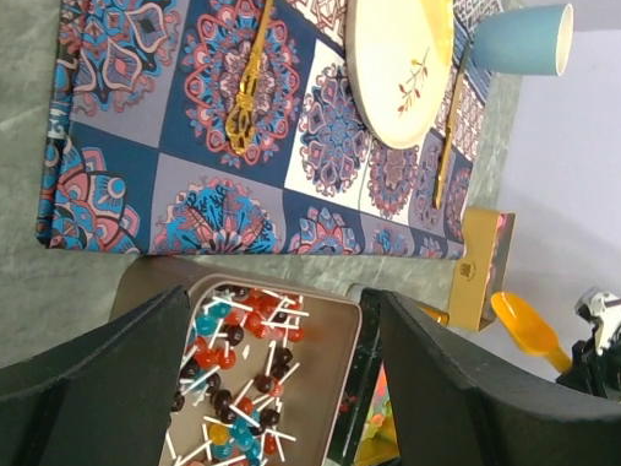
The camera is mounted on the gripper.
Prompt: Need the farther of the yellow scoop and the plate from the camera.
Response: The yellow scoop is the farther one.

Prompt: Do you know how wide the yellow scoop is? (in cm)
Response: Approximately 5.7 cm.

